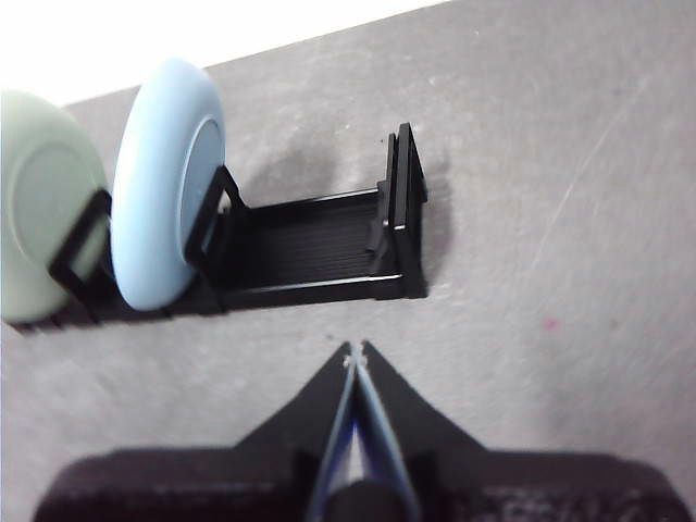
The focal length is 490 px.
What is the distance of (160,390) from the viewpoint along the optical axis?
39.2 cm

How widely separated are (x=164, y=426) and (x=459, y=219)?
28.6cm

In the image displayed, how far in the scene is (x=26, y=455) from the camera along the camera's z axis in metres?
0.39

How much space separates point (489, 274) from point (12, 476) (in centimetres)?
40.0

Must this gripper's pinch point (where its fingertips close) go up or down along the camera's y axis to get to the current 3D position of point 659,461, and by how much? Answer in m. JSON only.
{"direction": "down", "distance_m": 0.083}

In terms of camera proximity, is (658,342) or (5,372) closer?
(658,342)

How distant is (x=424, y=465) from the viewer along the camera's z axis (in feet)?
0.21

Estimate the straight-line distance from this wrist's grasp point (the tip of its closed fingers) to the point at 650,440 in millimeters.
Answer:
226

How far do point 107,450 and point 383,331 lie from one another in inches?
8.90

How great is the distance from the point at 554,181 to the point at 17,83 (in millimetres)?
915

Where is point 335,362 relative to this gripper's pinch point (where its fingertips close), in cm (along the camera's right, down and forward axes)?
(-0.5, -0.2, -2.0)

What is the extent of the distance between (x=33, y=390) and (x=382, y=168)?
38.0 centimetres

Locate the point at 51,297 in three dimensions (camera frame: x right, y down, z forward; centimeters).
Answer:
(-26.5, 3.3, 42.8)

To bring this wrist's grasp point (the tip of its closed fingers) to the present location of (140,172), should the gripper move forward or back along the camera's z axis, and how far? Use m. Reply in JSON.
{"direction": "forward", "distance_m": 0.168}

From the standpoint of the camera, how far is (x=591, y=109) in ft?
1.51

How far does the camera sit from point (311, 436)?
0.08m

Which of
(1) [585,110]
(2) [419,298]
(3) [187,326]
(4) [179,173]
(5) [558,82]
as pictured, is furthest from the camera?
(5) [558,82]

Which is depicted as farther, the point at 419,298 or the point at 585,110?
the point at 585,110

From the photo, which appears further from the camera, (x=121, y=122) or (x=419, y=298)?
(x=121, y=122)

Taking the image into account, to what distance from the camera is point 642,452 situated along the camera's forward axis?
26.9cm

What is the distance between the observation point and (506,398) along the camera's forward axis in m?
0.31

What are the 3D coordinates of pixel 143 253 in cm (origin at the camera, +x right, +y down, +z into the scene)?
(-14.1, -0.4, 32.4)

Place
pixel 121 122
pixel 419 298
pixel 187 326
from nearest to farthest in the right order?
pixel 419 298, pixel 187 326, pixel 121 122

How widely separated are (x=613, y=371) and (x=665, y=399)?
30mm

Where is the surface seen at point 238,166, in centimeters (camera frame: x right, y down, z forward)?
(-13.9, -10.9, 57.7)

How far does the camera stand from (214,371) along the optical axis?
390 mm

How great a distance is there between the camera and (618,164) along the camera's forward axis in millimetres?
406
